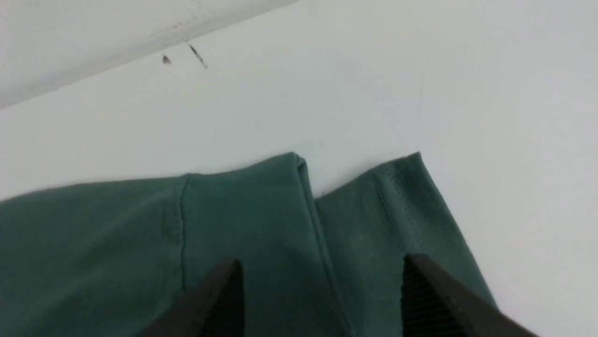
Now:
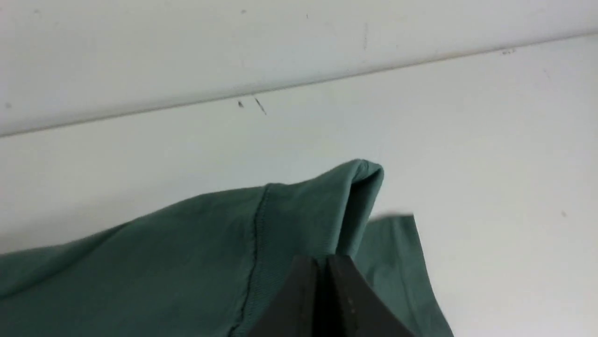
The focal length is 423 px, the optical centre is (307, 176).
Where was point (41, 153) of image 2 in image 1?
out of view
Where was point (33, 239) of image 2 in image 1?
out of view
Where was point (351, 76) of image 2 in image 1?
out of view
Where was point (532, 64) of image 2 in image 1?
out of view
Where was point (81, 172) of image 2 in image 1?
out of view
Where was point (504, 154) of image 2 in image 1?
out of view
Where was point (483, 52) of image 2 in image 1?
out of view
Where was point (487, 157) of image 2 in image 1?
out of view
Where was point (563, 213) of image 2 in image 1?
out of view
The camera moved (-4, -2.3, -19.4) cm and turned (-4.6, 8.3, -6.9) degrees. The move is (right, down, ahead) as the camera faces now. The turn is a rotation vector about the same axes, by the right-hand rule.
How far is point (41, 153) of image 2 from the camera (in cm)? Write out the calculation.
Match in image 1: out of view, so can't triangulate
Depth: about 41.0 cm
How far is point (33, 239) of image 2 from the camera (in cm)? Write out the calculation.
Match in image 1: out of view, so can't triangulate
Depth: about 37.3 cm
